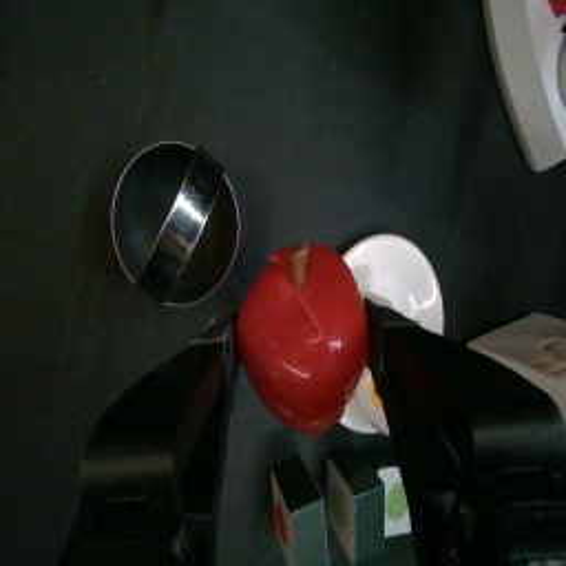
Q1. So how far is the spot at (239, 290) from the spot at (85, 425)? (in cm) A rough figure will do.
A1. Straight line: 12 cm.

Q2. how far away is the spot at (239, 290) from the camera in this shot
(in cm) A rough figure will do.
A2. 24 cm, roughly.

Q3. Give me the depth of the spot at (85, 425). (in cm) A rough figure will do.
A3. 22 cm.

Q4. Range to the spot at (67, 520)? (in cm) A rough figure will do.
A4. I'd say 22 cm.

